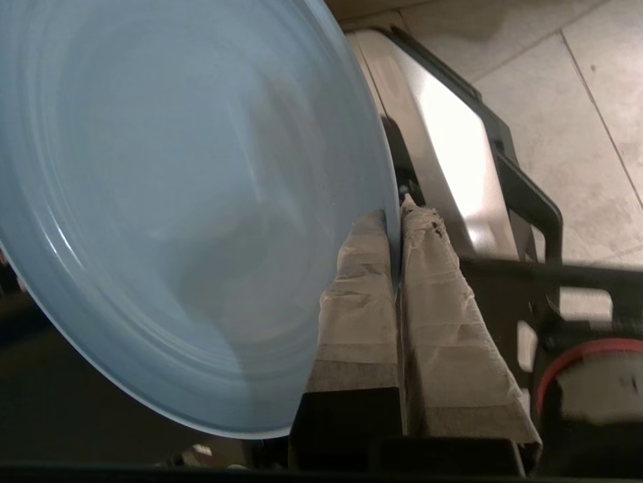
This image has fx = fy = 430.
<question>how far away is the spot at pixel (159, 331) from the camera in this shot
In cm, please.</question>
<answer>22.0</answer>
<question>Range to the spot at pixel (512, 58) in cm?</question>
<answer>64.3</answer>
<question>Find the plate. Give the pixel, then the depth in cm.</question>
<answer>(162, 200), 20.3 cm</answer>
